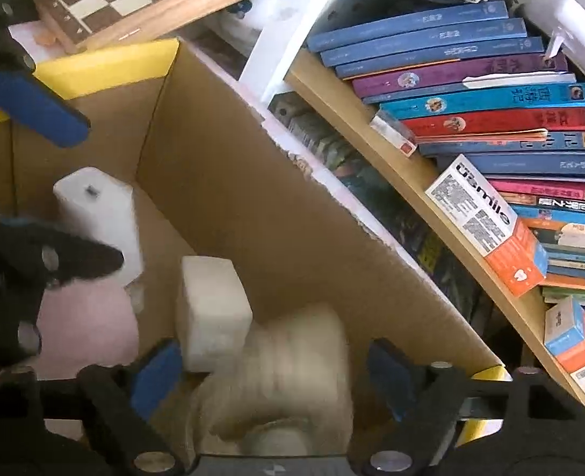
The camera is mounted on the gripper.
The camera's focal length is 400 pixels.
**Question:** Compare the depth of pixel (237, 158) and pixel (496, 235); which is closer to the camera?
**Answer:** pixel (237, 158)

**Question:** Check whether the distance from the camera to pixel (48, 53) is below 50 cm. Answer yes or no.
**Answer:** Yes.

**Question:** Are the camera and pixel (134, 18) separated by more than 70 cm? Answer yes or no.
**Answer:** No.

**Question:** How far away does pixel (307, 227) sit from the point where this was shot? Use cm. Leave out the unit.
**Answer:** 19.1

**Question:** What's the depth to pixel (317, 195)? Use cm. Leave out the unit.
**Answer:** 18.1

